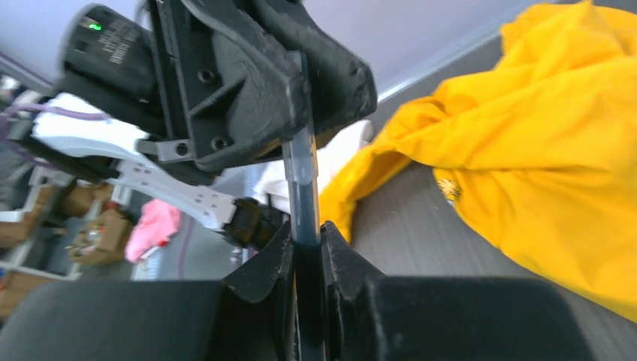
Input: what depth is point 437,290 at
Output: That's 3.3 centimeters.
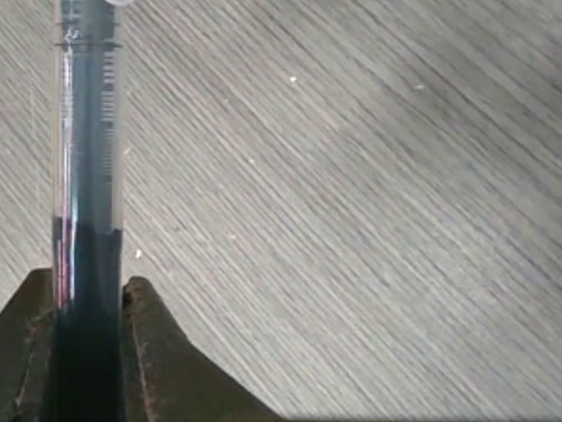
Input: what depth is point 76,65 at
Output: That's 10.1 centimeters.
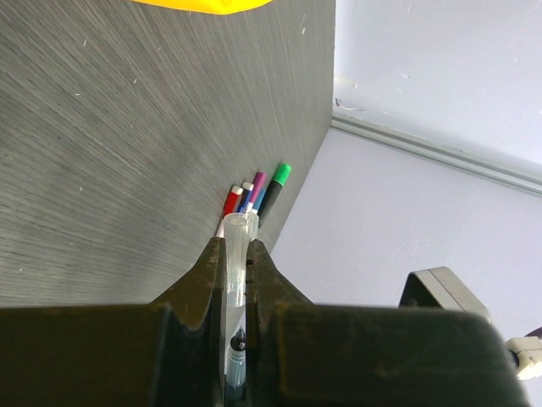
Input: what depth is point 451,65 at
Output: That's 59.0 centimeters.
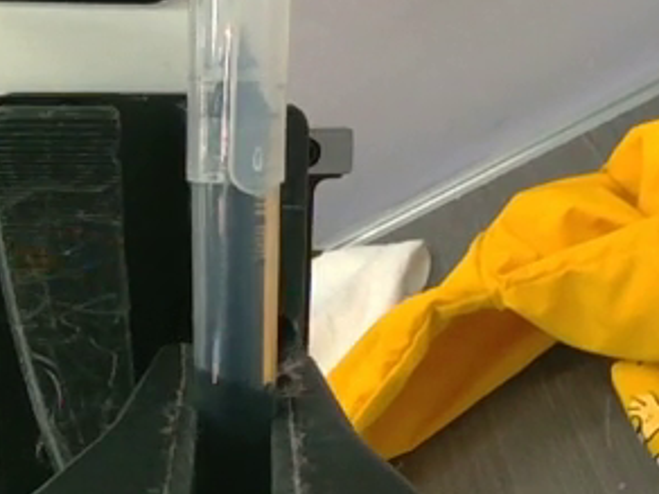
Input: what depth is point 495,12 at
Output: That's 76.9 centimeters.
